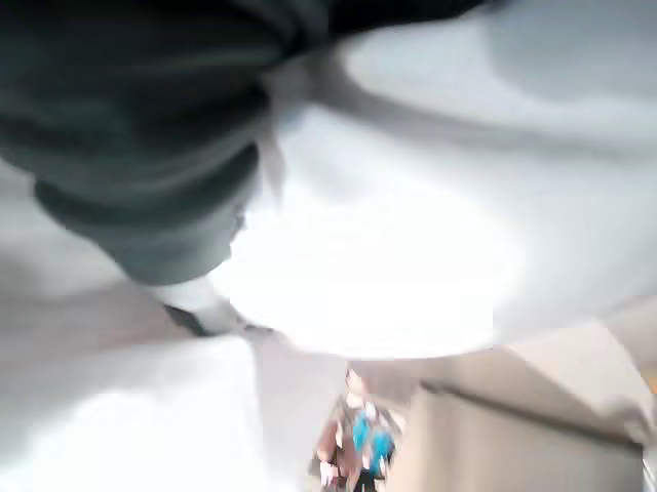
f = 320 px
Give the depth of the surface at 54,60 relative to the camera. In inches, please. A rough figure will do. 2 in
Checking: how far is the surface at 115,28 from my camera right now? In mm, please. 60 mm
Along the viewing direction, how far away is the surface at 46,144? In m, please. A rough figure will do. 0.07 m
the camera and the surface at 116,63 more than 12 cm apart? No
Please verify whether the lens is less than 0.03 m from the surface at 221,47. No
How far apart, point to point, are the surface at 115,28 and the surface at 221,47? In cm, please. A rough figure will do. 2 cm
